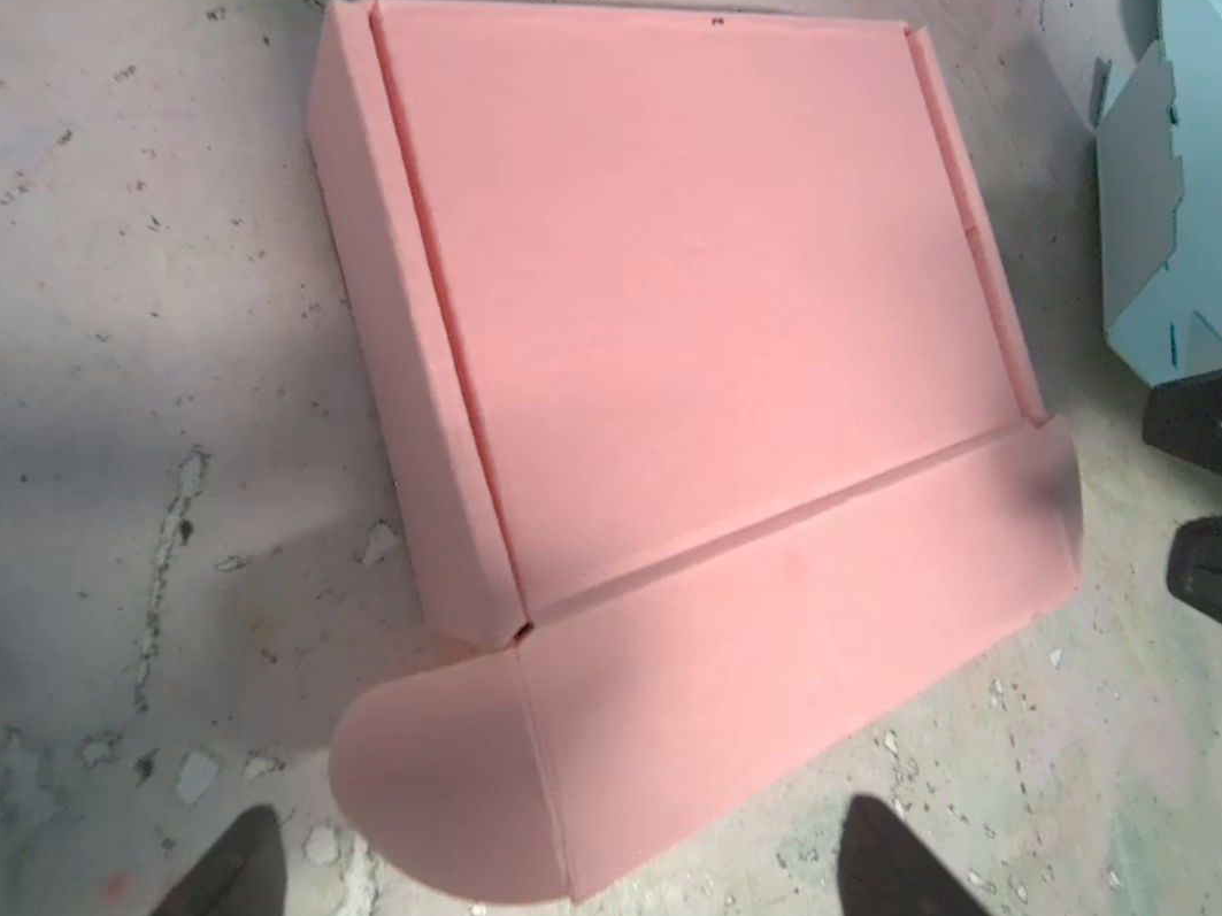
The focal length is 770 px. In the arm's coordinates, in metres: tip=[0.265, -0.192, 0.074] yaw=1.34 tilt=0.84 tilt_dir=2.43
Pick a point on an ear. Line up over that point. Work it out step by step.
Ear: pixel (438, 783)
Spot straight below the gripper: (465, 792)
Error right in the picture ~ -0.003 m
Error up in the picture ~ 0.001 m
Picture right, in the arm's axes = (cos(yaw), sin(yaw)) = (cos(1.34), sin(1.34)) = (0.229, 0.973)
Picture up, in the arm's axes = (-sin(yaw), cos(yaw)) = (-0.973, 0.229)
Move = error right * picture right + error up * picture up = -0.003 * (0.229, 0.973) + 0.001 * (-0.973, 0.229) = (-0.002, -0.003) m
Target = tip + move = (0.265, -0.192) + (-0.002, -0.003) = (0.263, -0.195) m
Distance to move = sqrt((-0.002)**2 + (-0.003)**2) = 0.004 m
Already lined up (within 0.02 m)? 0.004 < 0.02, so yes
